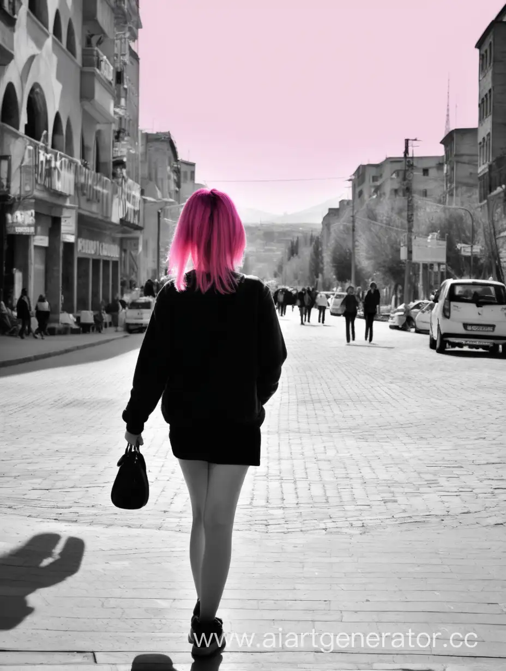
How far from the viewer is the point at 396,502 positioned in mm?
7273

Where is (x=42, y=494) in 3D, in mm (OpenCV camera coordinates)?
(-1484, 1123, 7414)

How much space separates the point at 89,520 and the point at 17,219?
28966 mm

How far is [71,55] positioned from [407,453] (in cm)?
3667

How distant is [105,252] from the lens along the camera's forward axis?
170 feet

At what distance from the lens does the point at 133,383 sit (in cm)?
415

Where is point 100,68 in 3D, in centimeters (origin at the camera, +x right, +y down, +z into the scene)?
(-682, -1197, 4712)

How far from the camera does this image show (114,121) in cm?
5031

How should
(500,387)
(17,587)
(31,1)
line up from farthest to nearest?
(31,1)
(500,387)
(17,587)

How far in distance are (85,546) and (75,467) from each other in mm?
2942

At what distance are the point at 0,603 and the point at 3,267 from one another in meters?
30.9

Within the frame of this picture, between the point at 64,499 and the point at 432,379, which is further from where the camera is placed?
the point at 432,379

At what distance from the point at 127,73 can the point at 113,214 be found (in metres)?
17.3

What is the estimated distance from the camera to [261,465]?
351 inches

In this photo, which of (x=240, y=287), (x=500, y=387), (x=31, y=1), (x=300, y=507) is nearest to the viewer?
(x=240, y=287)

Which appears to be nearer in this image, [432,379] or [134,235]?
[432,379]

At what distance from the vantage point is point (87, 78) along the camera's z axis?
45.3 meters

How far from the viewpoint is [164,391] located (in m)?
4.20

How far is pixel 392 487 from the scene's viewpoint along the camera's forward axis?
788 cm

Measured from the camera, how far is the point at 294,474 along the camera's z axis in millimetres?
8508

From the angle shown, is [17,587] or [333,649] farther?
[17,587]

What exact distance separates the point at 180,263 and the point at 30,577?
6.25 ft

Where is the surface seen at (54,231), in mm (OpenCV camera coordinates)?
(-7623, -4016, 40500)
